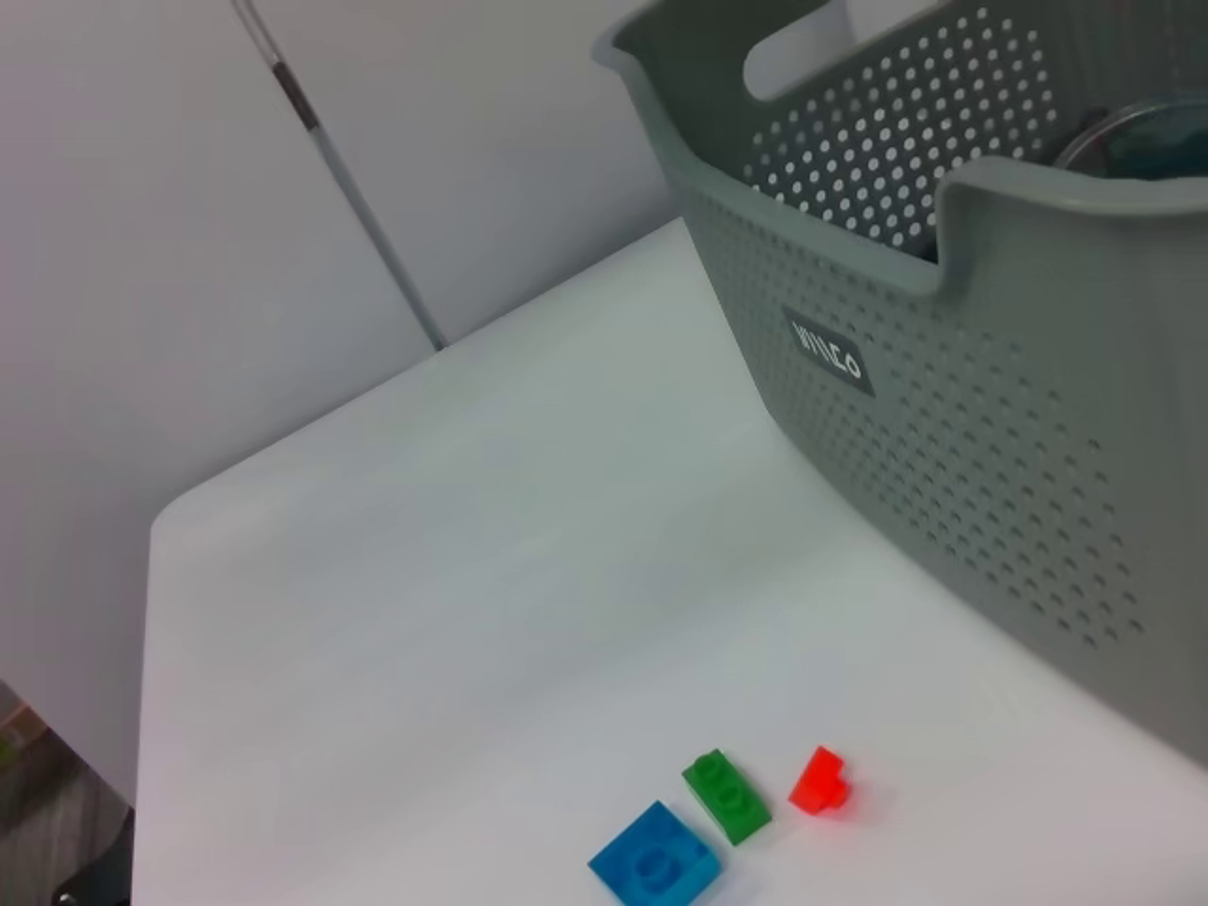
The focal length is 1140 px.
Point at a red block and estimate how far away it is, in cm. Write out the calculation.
Pixel: (820, 780)
Edge pixels: (808, 812), (841, 757)
Apparent size = sqrt((841 - 808)**2 + (812 - 757)**2) = 64 px
Physical size ~ 2.0 cm
Distance from the camera = focal length * physical size / apparent size = 1140 * 2.0 / 64 = 35.6 cm
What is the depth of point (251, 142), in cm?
69.5
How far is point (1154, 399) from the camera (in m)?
0.241
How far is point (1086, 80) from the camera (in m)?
0.551
